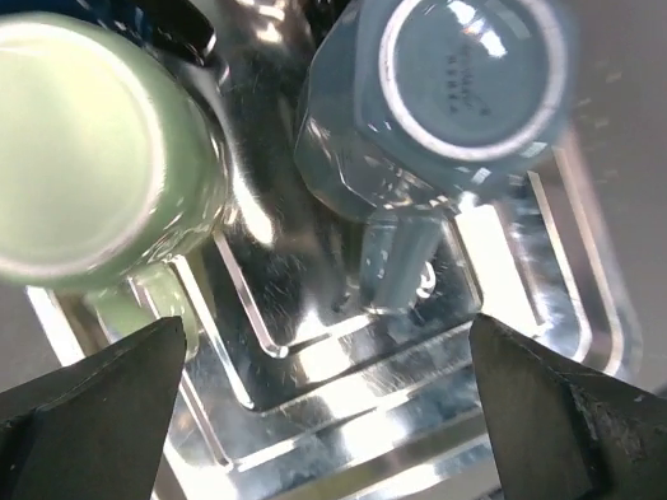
From where this photo was taken, how far away is the surface at (264, 206)?
1. 12.4 centimeters 2. 6.6 centimeters 3. 23.5 centimeters 4. 3.5 centimeters
3
What's the distance from my viewpoint to the surface at (350, 182)?
1. 15.7 centimeters 2. 31.8 centimeters
1
I need the actual distance from the surface at (457, 332) to the surface at (573, 383), not the on-screen one.
1. 8.3 centimeters 2. 16.0 centimeters 3. 2.3 centimeters 4. 4.3 centimeters
2
Quick one: the surface at (317, 143) or the surface at (320, 314), which is farther out from the camera?
1. the surface at (320, 314) 2. the surface at (317, 143)
1
I'd like the distance from the camera to the surface at (457, 332).
1. 40.3 centimeters 2. 65.1 centimeters 3. 24.9 centimeters 4. 105.3 centimeters
3
